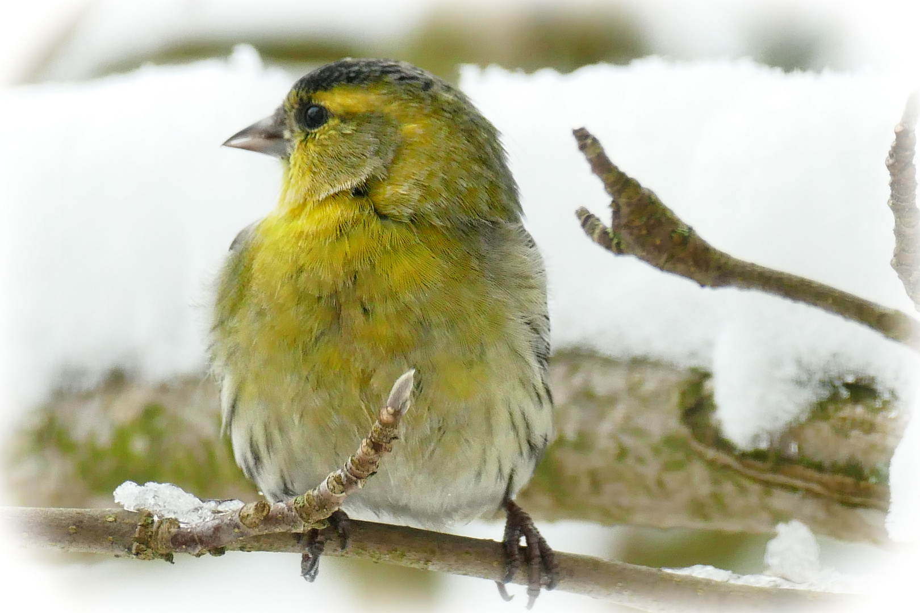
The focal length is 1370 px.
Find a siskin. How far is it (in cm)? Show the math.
Location: (388, 305)
Edges: (348, 59), (502, 592)
Size in the image = √((502 - 348)² + (592 - 59)²) = 555 px
Physical size ≈ 8.2 cm
Depth = focal length × physical size / size in the image = 1370 × 8.2 / 555 = 20.2 cm
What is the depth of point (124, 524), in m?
0.183
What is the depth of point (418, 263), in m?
0.196
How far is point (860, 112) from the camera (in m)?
0.237
